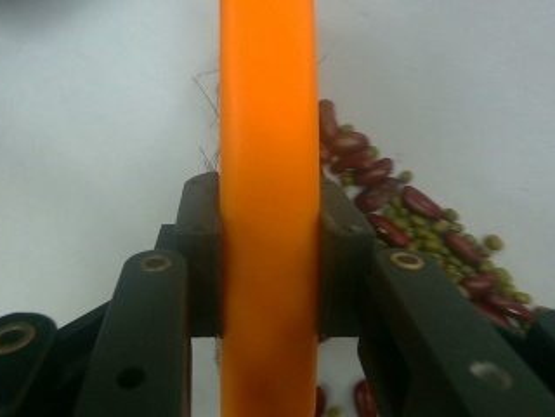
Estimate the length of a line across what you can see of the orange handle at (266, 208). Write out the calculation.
Actual size ≈ 2.2 cm
Edges: (221, 208), (318, 208)
Apparent size = 318 - 221 = 97 px
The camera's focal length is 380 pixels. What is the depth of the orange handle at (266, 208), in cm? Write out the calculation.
Distance = focal length * actual size / apparent size = 380 * 2.2 / 97 = 8.6 cm
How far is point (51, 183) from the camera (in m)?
0.176
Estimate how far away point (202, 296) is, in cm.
7.9
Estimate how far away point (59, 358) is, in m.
0.062
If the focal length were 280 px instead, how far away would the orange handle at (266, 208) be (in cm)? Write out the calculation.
Distance = focal length * actual size / apparent size = 280 * 2.2 / 97 = 6.4 cm
